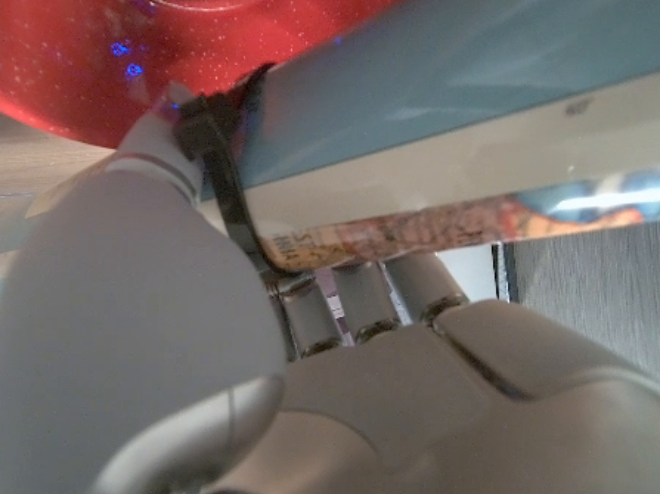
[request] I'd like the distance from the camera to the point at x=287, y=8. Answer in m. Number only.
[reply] 0.17
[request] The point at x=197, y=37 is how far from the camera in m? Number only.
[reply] 0.16
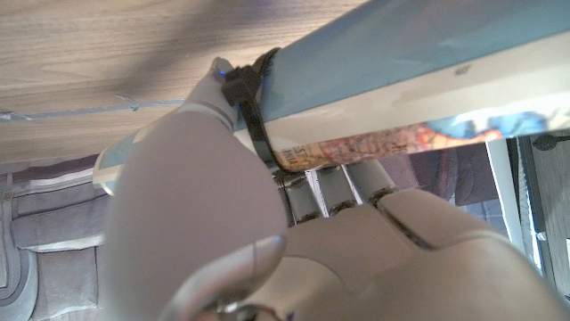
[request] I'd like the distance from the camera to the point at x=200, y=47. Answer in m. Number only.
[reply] 0.20
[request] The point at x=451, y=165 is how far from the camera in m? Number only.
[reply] 0.65
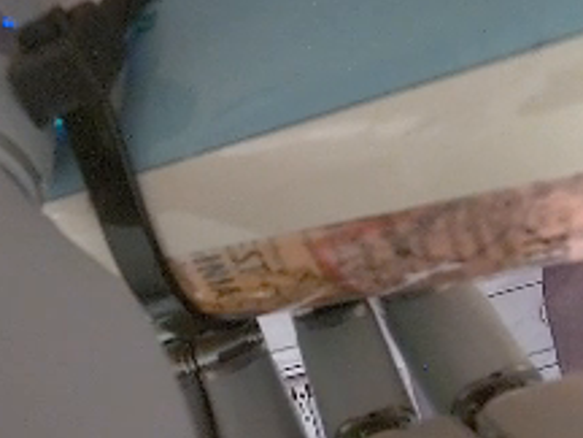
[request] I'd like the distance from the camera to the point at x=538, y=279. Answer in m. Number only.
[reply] 0.62
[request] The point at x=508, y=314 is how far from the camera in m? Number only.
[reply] 0.60
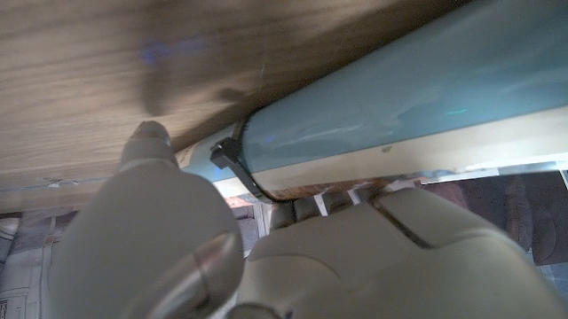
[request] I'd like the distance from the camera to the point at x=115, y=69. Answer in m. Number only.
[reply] 0.09
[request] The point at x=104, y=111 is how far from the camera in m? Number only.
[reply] 0.12
